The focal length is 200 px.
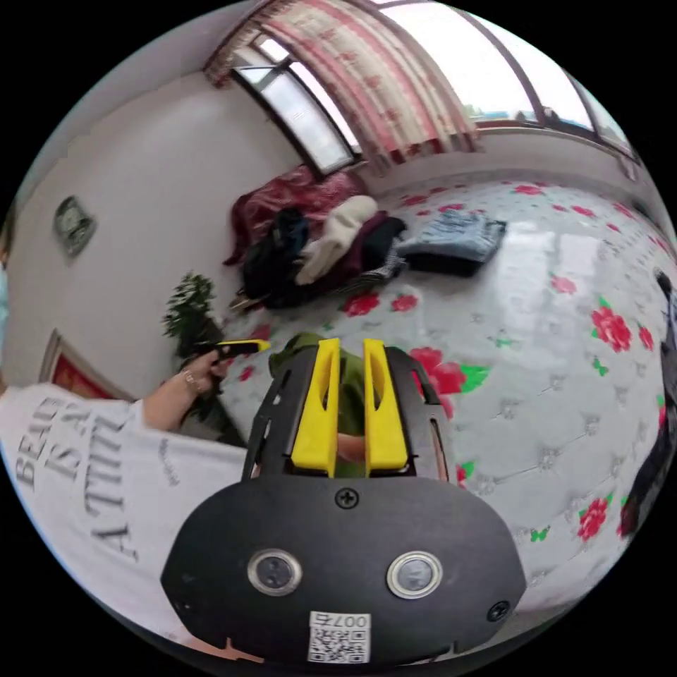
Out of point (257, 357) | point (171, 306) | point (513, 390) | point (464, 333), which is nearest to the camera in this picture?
point (513, 390)

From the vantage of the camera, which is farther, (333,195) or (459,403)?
(333,195)

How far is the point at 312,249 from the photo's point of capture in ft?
2.305

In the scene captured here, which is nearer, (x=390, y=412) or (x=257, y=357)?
(x=390, y=412)

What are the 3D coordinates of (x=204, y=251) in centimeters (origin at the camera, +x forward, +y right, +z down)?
(117.5, -97.3, -68.4)

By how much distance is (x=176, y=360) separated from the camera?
3.779 ft

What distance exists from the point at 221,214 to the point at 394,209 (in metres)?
1.274

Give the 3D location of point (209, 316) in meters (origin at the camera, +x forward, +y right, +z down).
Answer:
(1.019, -0.747, -0.161)

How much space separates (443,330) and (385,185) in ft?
5.284

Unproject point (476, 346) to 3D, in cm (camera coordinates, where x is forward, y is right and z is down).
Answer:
(34.8, 28.7, 0.5)

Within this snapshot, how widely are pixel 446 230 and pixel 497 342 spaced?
42.0 cm

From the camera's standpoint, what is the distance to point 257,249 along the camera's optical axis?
2.324 feet

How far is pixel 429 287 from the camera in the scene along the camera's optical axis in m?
0.521

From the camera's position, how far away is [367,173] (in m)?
1.295

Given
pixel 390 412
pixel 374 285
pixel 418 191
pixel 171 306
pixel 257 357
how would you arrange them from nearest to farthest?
pixel 390 412
pixel 374 285
pixel 257 357
pixel 171 306
pixel 418 191

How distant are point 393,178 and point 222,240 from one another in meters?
1.450

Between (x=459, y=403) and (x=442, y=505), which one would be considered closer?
(x=442, y=505)

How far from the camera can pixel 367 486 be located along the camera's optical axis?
0.046 metres

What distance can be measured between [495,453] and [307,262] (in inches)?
29.33

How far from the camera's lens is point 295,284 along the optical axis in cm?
76.3

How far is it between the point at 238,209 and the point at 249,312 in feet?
2.850

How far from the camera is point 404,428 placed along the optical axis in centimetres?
6.8

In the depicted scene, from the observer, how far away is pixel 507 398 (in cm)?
25.8
